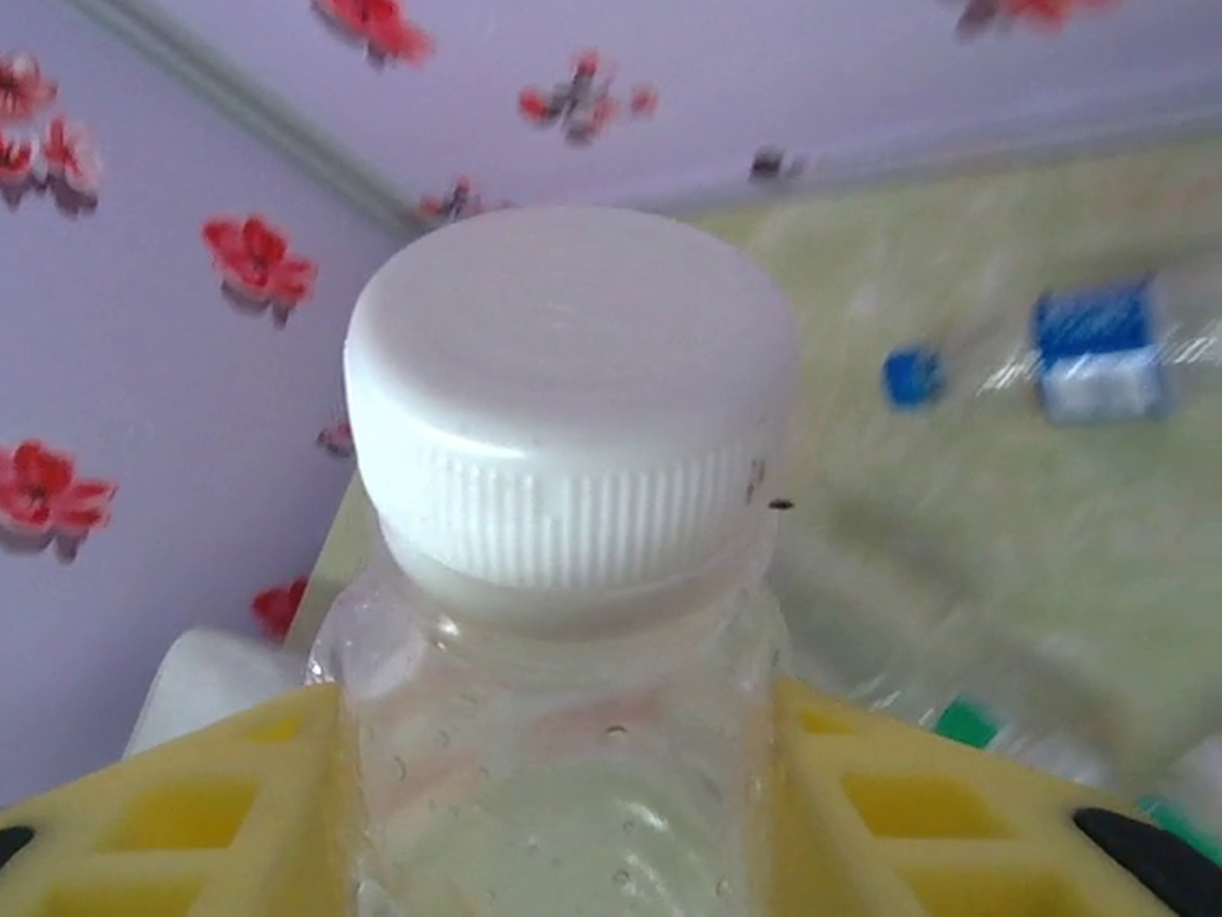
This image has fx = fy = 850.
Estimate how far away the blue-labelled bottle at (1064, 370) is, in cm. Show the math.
Physical span ≈ 5.5 cm
Opposite edges: (1046, 293), (1076, 420)
Apparent span = sqrt((1076 - 1046)^2 + (420 - 293)^2) = 130 px
Distance from the camera = focal length * physical span / apparent span = 850 * 5.5 / 130 = 36.0 cm
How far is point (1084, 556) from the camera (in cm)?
36.1
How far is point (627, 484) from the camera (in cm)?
6.9
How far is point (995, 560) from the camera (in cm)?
38.4
